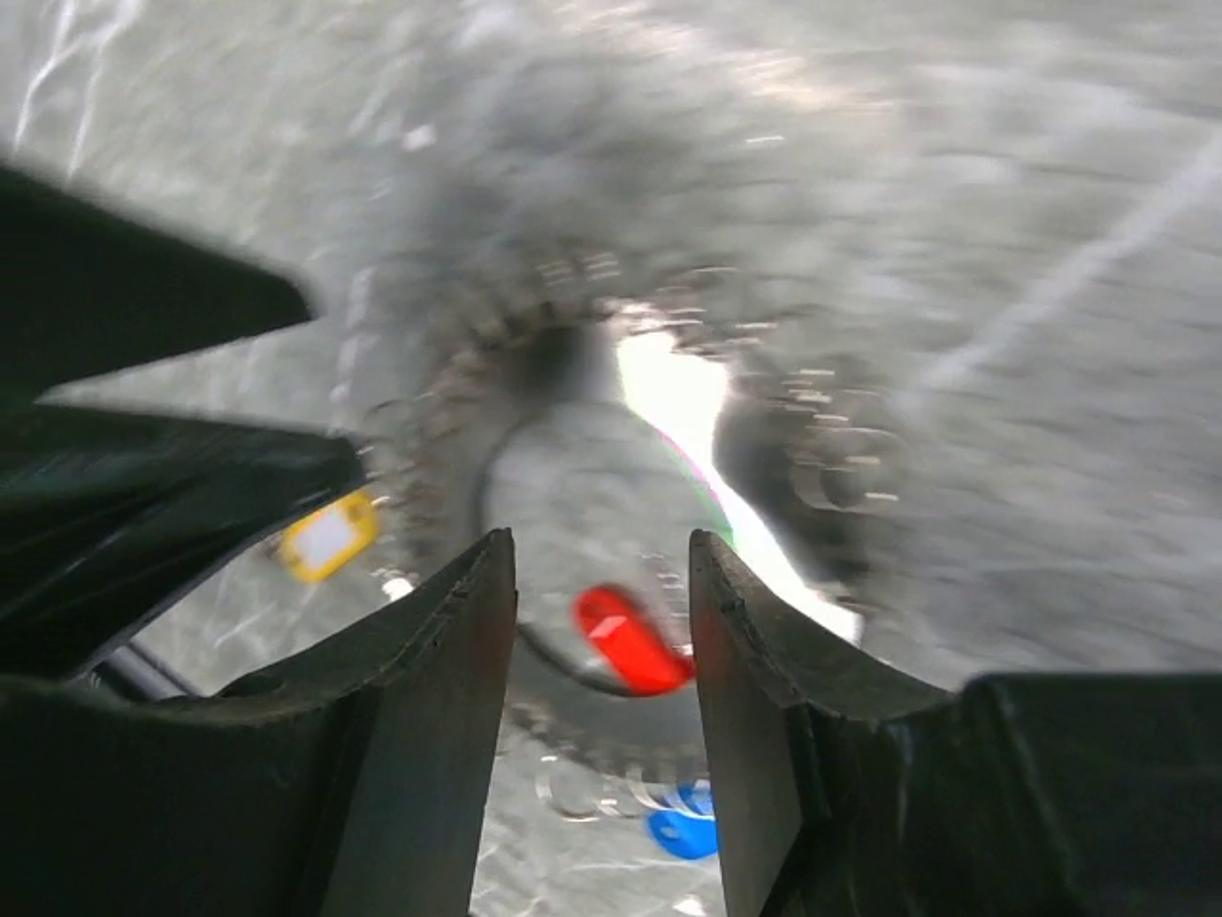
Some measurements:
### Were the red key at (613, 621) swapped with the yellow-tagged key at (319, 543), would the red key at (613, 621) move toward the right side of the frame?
no

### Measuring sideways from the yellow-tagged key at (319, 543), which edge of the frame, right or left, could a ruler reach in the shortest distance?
left

